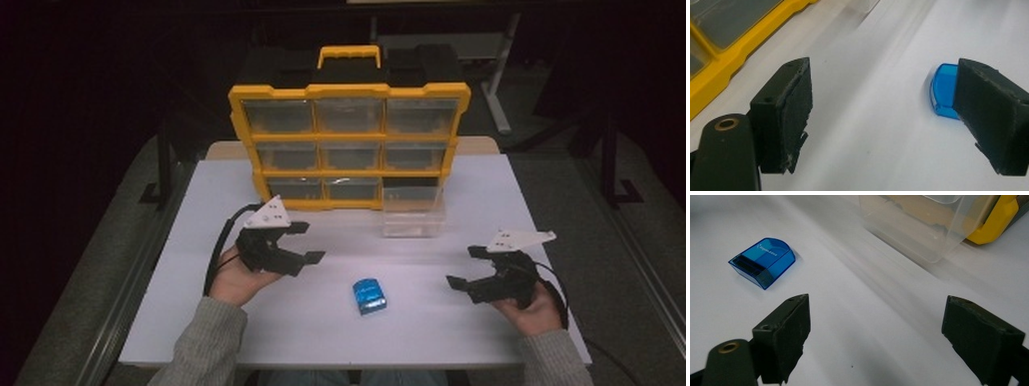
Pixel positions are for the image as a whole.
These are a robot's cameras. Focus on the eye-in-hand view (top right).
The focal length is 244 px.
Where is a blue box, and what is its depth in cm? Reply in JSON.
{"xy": [944, 90], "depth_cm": 22.8}
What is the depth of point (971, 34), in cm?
28.4
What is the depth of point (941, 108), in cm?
22.0
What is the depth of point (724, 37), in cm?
23.4
